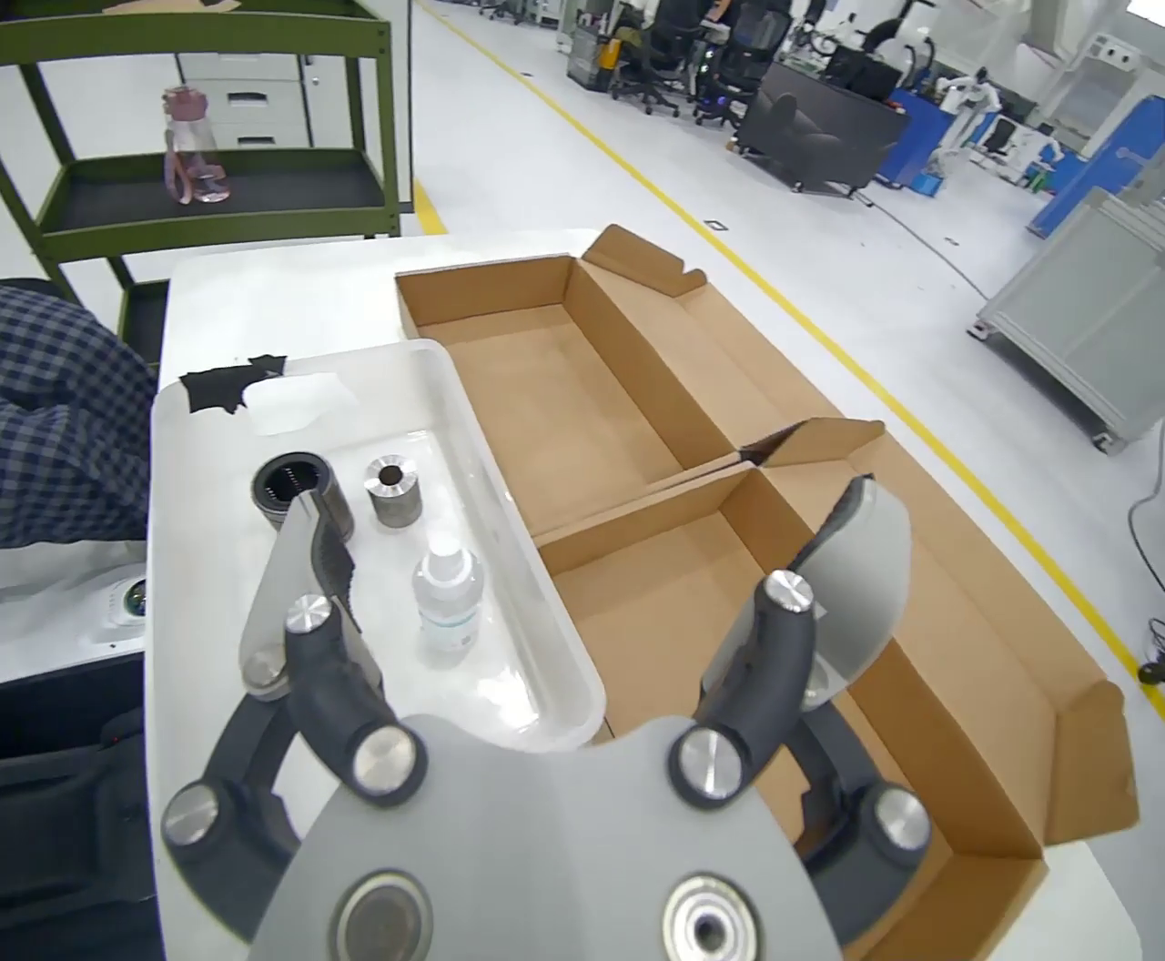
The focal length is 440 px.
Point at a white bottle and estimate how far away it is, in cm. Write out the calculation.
Location: (447, 579)
Edges: (414, 592), (482, 592)
Span in the image = 482 - 414 = 68 px
Real span: about 3.6 cm
Distance = focal length * real span / span in the image = 440 * 3.6 / 68 = 23.3 cm
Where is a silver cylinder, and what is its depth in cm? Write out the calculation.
Location: (390, 479)
Edges: (385, 456), (401, 527)
Span in the image = sqrt((401 - 385)^2 + (527 - 456)^2) = 73 px
Real span: about 5.9 cm
Distance = focal length * real span / span in the image = 440 * 5.9 / 73 = 35.6 cm
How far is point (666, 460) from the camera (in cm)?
44.3
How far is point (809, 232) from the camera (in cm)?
272.2
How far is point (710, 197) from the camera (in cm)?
267.8
